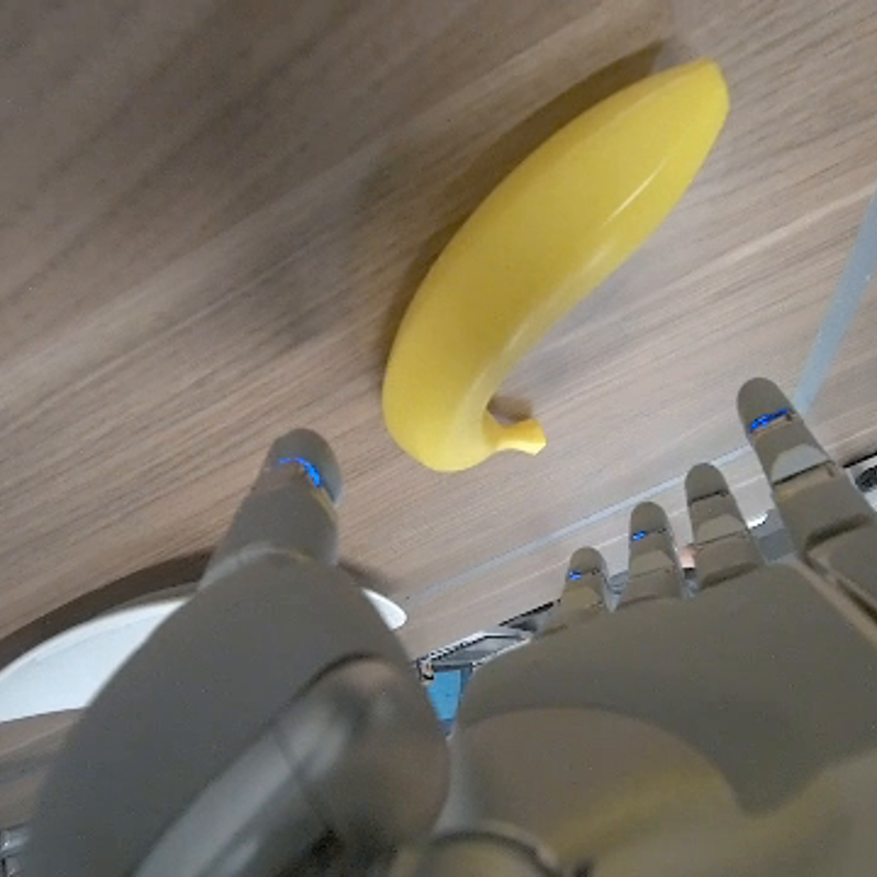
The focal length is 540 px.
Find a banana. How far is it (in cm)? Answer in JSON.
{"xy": [556, 271], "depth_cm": 15.0}
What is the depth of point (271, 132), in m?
0.121
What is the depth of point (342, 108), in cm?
12.1
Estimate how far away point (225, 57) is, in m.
0.106
